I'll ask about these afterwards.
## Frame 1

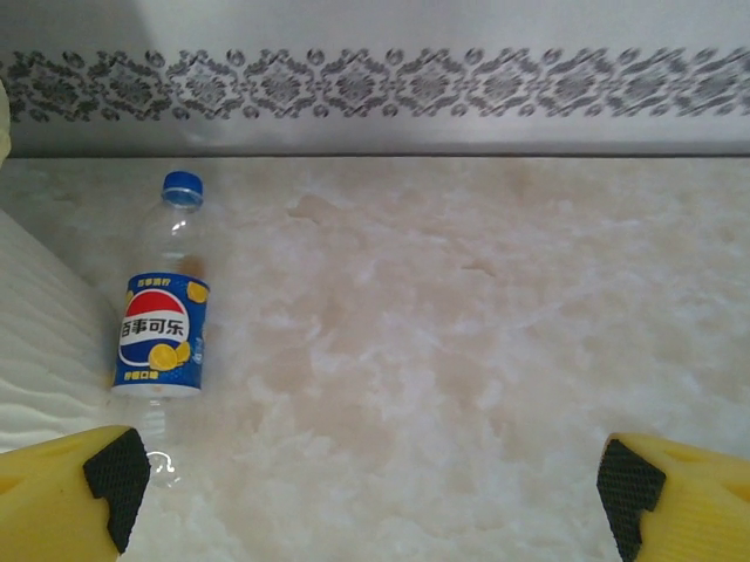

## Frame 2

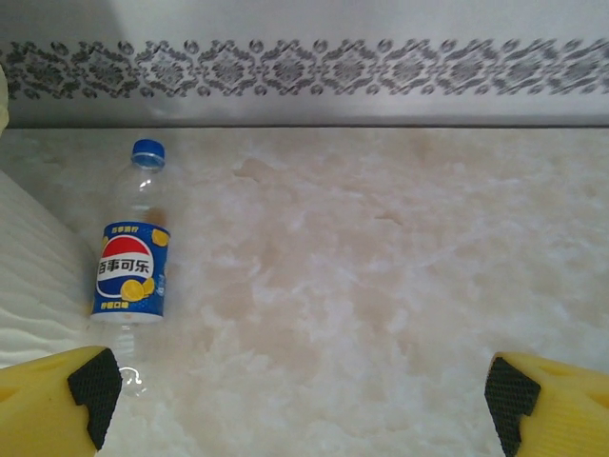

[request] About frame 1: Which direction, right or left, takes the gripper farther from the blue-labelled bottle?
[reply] right
